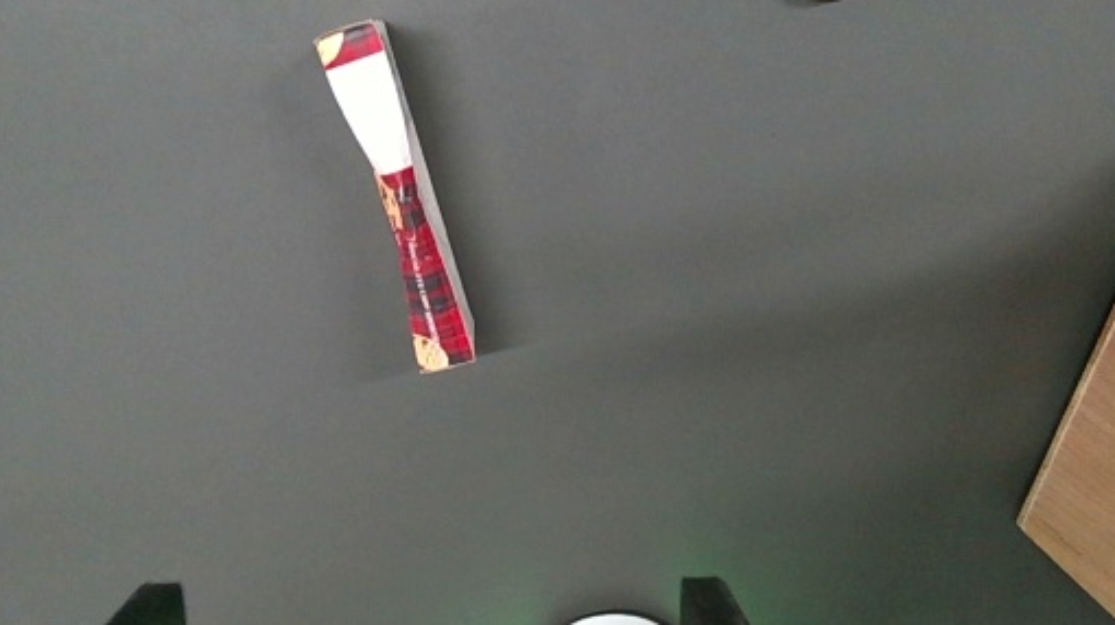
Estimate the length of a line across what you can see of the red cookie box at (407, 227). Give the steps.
Physical size ≈ 23.7 cm
Endpoints: (349, 27), (448, 367)
Size in the image = √((448 - 349)² + (367 - 27)²) = 354 px
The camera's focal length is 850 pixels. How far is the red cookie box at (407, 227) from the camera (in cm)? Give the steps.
Depth = focal length · physical size / size in the image = 850 · 23.7 / 354 = 56.9 cm
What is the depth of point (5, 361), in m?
0.697
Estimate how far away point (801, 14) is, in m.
0.587
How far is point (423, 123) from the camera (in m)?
0.622
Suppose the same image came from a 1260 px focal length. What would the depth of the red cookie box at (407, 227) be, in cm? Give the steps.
Depth = focal length · physical size / size in the image = 1260 · 23.7 / 354 = 84.4 cm
